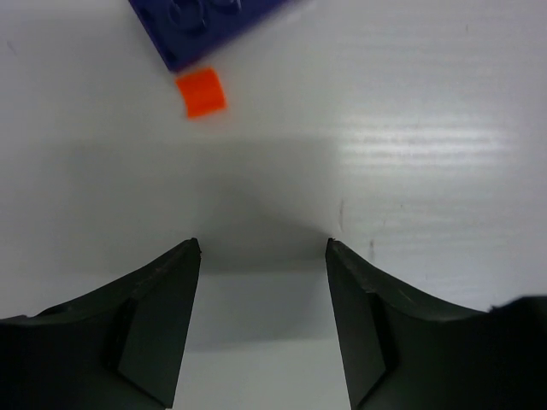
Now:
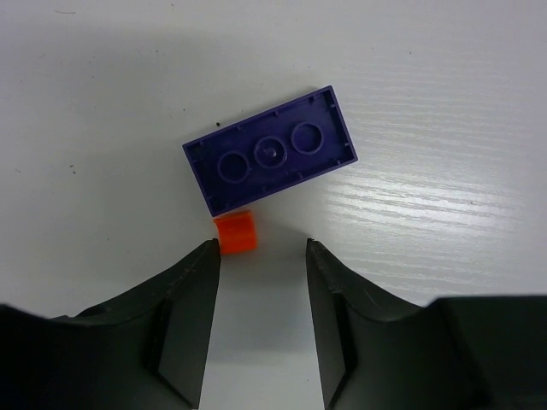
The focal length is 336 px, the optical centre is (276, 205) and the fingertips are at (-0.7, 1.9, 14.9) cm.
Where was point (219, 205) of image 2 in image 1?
[177, 60]
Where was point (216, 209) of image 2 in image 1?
[173, 61]
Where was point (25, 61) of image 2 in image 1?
out of view
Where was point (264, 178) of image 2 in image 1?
[223, 25]
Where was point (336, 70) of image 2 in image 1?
out of view
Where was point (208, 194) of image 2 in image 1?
[159, 43]
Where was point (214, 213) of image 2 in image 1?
[172, 68]
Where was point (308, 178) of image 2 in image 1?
[268, 18]
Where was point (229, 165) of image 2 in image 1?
[180, 10]
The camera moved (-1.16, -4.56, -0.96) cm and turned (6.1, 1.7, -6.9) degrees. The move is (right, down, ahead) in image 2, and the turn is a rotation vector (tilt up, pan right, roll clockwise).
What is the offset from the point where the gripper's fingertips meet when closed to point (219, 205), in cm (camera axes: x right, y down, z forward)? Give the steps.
Same point in image 1: (177, 60)
Lens distortion: small
Without the rotation = (177, 60) rotated by (-6.1, -1.7, 6.9) degrees = (186, 89)
Disparity in y = 89 - 205 = -116 px
Pixels from centre = 89 - 205 = -116 px
Depth = (focal length * move down - pixels from centre * move ahead) / disparity = (336 * (-4.56) - (-116) * (-0.96)) / (-116) = (-1532.16 - 111.36) / (-116) = -1643.52 / (-116) = 14.2 cm
Right of the camera = (x - centre x) * depth / focal length = (219 - 276) * 14.2 / 336 = -2.4 cm
Down from the camera = (y - centre y) * depth / focal length = (205 - 205) * 14.2 / 336 = 0.0 cm
From the fingertips = (right, down, depth) - fingertips = (-2.4, 0.0, 14.2) - (-0.7, 1.9, 14.9) = (-1.7, -1.9, -0.7) cm
Is that point where the fingertips would close? no
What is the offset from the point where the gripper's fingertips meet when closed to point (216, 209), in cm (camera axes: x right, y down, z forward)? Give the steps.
Same point in image 1: (173, 61)
Lens distortion: small
Without the rotation = (173, 61) rotated by (-6.1, -1.7, 6.9) degrees = (182, 89)
Disparity in y = 89 - 209 = -120 px
Pixels from centre = 89 - 205 = -116 px
Depth = (focal length * move down - pixels from centre * move ahead) / disparity = (336 * (-4.56) - (-116) * (-0.96)) / (-120) = (-1532.16 - 111.36) / (-120) = -1643.52 / (-120) = 13.7 cm
Right of the camera = (x - centre x) * depth / focal length = (216 - 276) * 13.7 / 336 = -2.4 cm
Down from the camera = (y - centre y) * depth / focal length = (209 - 205) * 13.7 / 336 = 0.2 cm
From the fingertips = (right, down, depth) - fingertips = (-2.4, 0.2, 13.7) - (-0.7, 1.9, 14.9) = (-1.7, -1.7, -1.2) cm
Is that point where the fingertips would close? no
